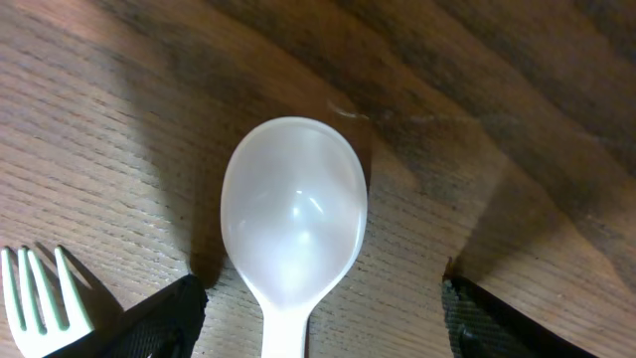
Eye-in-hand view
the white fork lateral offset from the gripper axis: 8.2 centimeters left
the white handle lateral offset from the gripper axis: 1.0 centimeters left
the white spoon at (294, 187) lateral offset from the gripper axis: 0.5 centimeters left
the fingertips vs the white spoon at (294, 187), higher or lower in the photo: lower
